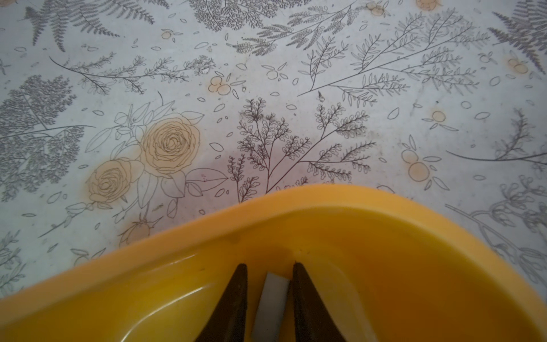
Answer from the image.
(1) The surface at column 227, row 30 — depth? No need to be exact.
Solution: Approx. 16 cm
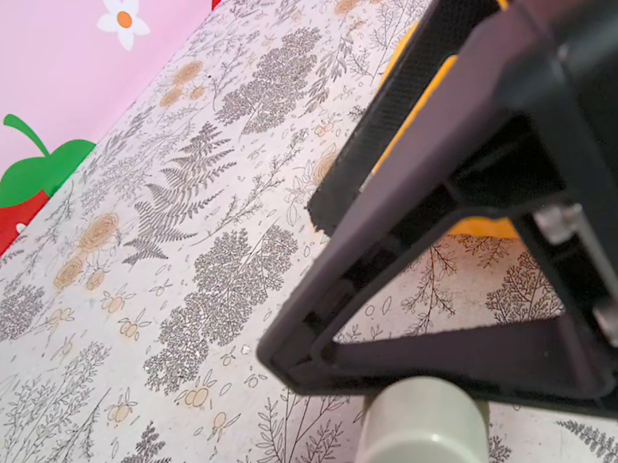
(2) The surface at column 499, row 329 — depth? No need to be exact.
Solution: Approx. 10 cm
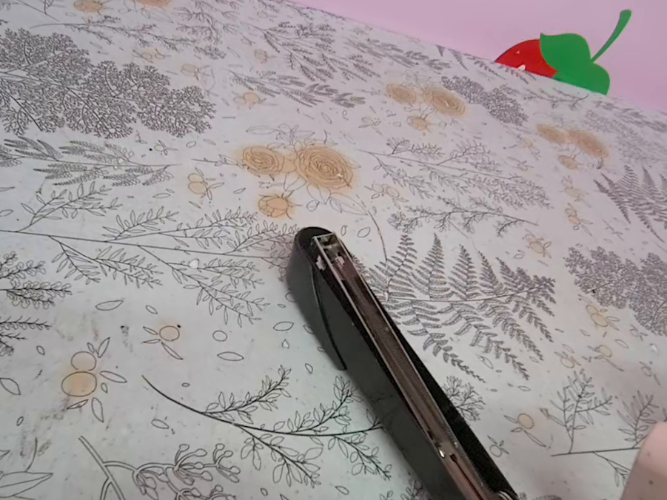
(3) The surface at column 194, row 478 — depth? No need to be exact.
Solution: Approx. 18 cm
